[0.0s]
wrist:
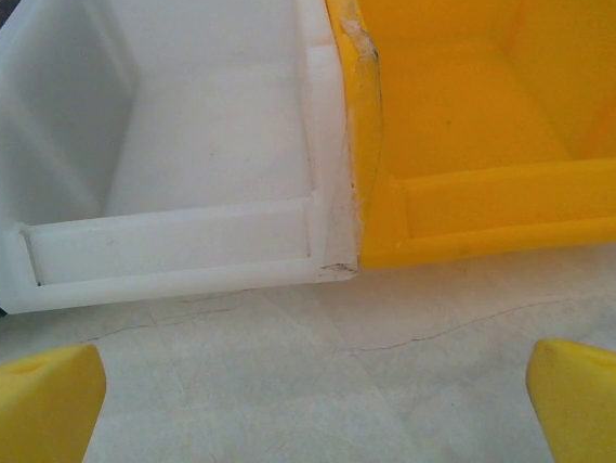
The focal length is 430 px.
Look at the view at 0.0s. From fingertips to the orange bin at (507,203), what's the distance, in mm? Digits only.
83
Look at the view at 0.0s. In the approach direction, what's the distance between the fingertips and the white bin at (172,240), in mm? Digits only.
50
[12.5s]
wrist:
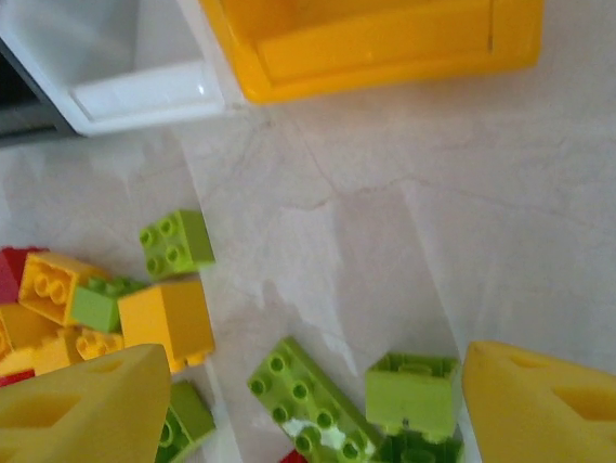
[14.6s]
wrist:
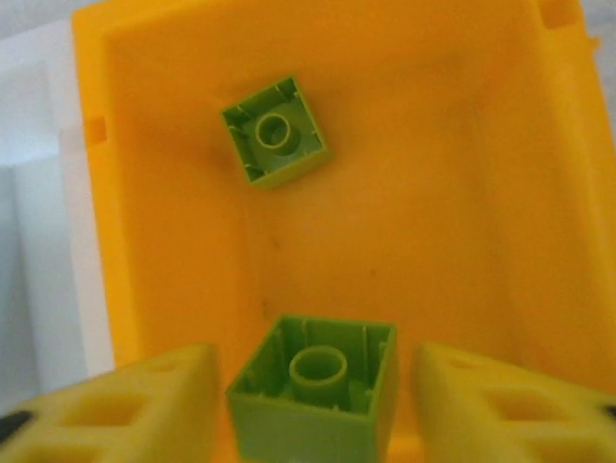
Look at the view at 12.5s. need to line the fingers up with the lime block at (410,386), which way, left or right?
right
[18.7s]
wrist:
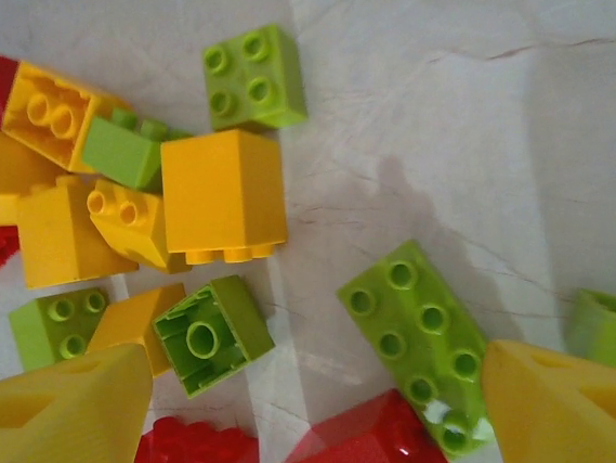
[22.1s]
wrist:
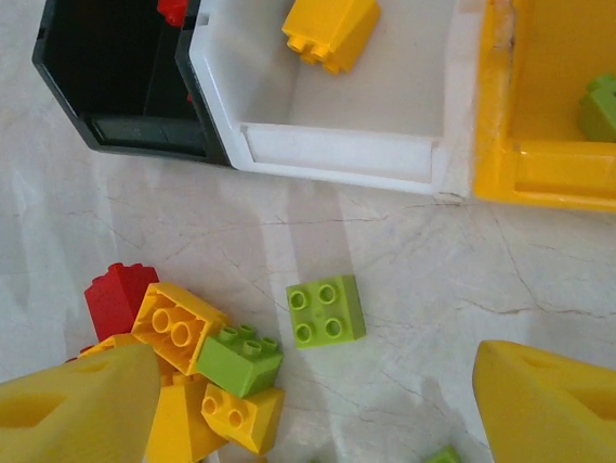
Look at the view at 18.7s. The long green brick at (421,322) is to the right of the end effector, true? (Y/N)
Y
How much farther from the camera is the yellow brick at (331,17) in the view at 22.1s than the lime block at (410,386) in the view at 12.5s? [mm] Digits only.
58
